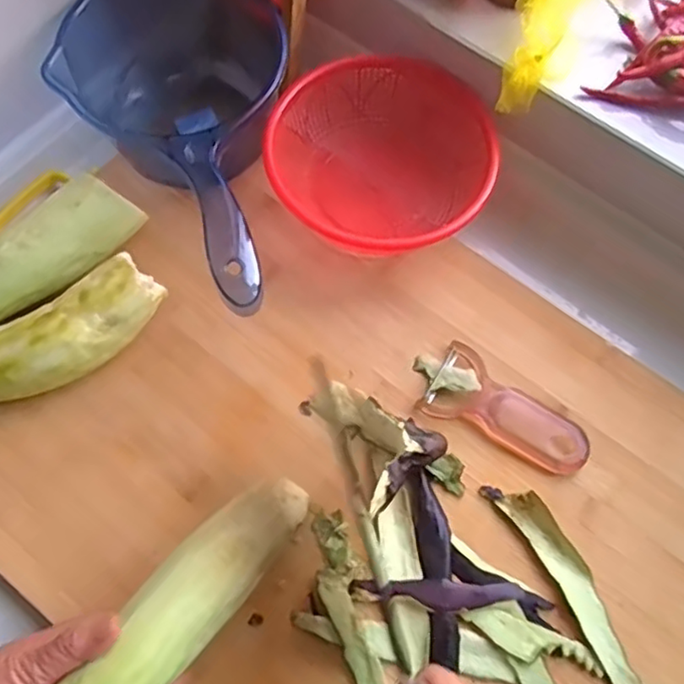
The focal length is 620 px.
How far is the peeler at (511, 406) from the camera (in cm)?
45.6
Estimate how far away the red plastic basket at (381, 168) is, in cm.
50.8
